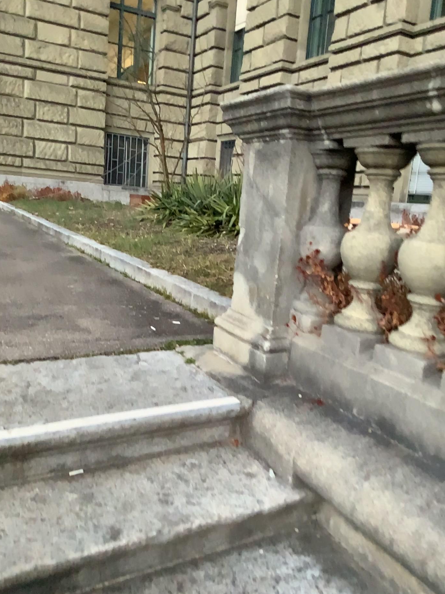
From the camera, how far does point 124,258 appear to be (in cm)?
430

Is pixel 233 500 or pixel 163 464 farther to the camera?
pixel 163 464

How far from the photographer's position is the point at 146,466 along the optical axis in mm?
1589

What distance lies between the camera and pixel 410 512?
122 centimetres

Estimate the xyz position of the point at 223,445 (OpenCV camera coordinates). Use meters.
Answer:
(0.00, 0.51, 1.78)

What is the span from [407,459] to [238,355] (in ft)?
2.75

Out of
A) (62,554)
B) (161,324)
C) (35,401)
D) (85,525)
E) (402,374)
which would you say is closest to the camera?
(62,554)

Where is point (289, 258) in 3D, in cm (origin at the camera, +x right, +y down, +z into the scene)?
(26, -15, 197)

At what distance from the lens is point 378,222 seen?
1.73 meters

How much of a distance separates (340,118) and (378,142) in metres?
0.15

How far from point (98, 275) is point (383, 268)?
267 centimetres

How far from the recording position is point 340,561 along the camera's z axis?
1476 mm

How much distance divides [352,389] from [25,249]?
12.7ft

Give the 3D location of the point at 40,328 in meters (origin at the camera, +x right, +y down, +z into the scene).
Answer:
(-0.86, 0.15, 2.42)

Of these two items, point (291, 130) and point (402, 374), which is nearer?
point (402, 374)

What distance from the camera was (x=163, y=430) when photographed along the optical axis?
167cm

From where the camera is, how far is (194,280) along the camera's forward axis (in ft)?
11.3

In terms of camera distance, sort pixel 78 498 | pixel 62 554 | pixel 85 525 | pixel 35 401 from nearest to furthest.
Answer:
1. pixel 62 554
2. pixel 85 525
3. pixel 78 498
4. pixel 35 401

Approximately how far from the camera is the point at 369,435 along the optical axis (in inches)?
61.8

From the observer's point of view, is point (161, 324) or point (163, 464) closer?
point (163, 464)

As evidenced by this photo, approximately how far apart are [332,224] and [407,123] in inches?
21.1

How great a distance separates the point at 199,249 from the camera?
175 inches

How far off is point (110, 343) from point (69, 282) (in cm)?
140
